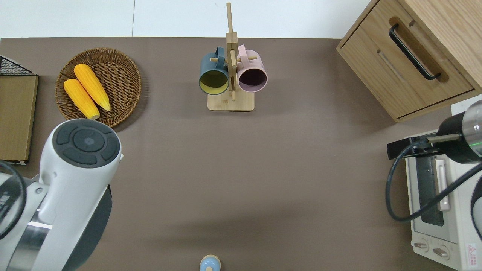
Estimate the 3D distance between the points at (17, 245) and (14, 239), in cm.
0.7
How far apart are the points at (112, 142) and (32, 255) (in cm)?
13.3
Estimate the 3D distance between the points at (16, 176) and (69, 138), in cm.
7.5
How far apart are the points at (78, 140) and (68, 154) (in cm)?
2.0
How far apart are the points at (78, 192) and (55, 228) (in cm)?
4.0
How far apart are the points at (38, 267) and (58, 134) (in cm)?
13.6
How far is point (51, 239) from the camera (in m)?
0.264
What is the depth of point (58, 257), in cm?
26.6
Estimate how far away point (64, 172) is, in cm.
27.3
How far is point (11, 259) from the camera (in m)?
0.251
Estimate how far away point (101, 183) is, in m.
0.303
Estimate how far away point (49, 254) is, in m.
0.262
